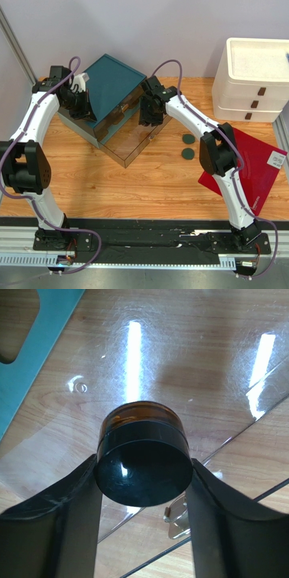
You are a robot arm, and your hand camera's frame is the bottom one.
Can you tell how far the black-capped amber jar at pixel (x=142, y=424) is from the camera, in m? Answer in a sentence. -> The black-capped amber jar at pixel (x=142, y=424) sits 0.120 metres from the camera.
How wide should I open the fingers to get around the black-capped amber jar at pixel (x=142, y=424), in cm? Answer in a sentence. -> The breadth of the black-capped amber jar at pixel (x=142, y=424) is about 4.3 centimetres.
